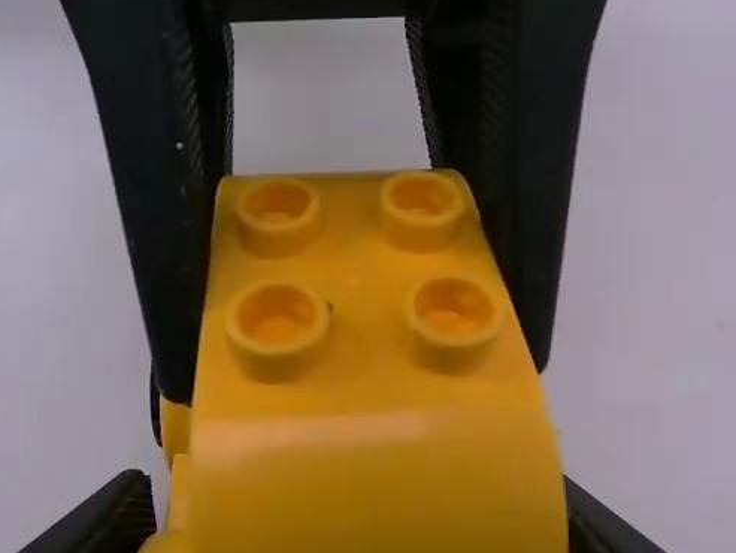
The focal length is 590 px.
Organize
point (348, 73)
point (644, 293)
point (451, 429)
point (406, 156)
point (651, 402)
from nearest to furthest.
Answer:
point (451, 429) → point (651, 402) → point (644, 293) → point (406, 156) → point (348, 73)

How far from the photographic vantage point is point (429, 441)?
0.053 m

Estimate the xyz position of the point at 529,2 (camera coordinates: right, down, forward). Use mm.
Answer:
(16, -27, 59)

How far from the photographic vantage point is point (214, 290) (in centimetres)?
6.2

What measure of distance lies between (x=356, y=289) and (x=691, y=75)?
235 millimetres

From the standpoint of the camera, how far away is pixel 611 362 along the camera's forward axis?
5.54 inches

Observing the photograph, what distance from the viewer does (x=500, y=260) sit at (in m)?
0.066

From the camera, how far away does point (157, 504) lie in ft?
0.353

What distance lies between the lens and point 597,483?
4.72 inches

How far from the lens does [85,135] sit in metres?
0.183

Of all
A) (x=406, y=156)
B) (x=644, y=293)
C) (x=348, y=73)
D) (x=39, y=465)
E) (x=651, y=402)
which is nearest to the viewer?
(x=39, y=465)

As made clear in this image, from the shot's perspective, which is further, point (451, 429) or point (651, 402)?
point (651, 402)

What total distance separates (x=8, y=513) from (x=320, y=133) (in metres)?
0.138

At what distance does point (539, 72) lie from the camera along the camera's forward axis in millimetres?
60

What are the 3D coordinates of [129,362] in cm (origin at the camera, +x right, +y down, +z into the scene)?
(-5.4, 1.9, 12.8)

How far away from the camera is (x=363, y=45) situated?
236 mm

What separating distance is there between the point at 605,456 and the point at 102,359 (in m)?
0.111

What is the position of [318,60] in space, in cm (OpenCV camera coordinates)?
(-1.9, -8.3, 22.5)

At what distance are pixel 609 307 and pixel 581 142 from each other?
0.074 metres

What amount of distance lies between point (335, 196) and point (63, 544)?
53mm

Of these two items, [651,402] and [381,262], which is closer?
[381,262]

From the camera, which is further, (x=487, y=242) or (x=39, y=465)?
(x=39, y=465)
